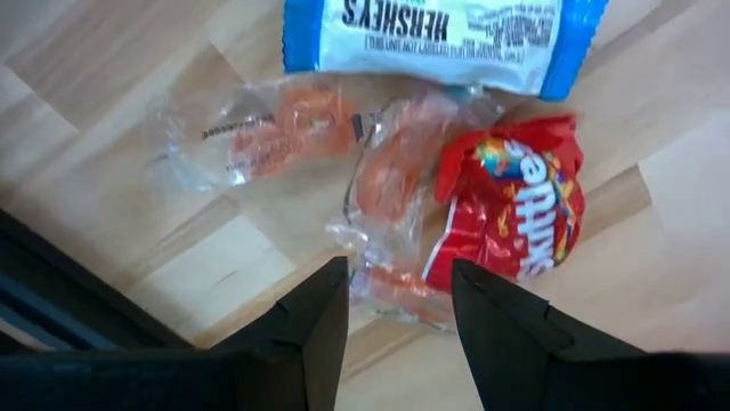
What depth would a depth sensor at the camera report for point (50, 240), in inches?
Somewhere near 5.6 inches.
Tell me the distance from the viewpoint to point (139, 144). Give it in inches.
Approximately 5.0 inches.
Estimate the real-world distance between point (488, 140) and point (50, 240). Give it in inches.
Roughly 6.6 inches in a straight line.
What is the depth separation between point (488, 140) and point (236, 194), the farther of the two, in inches?
0.9 inches more distance.
Is the camera closer to point (667, 128) than to point (170, 304)? (Y/N)
Y
Where along the depth axis is point (537, 73), counting from the camera, in inches?
Point (537, 73) sits about 4.3 inches away.
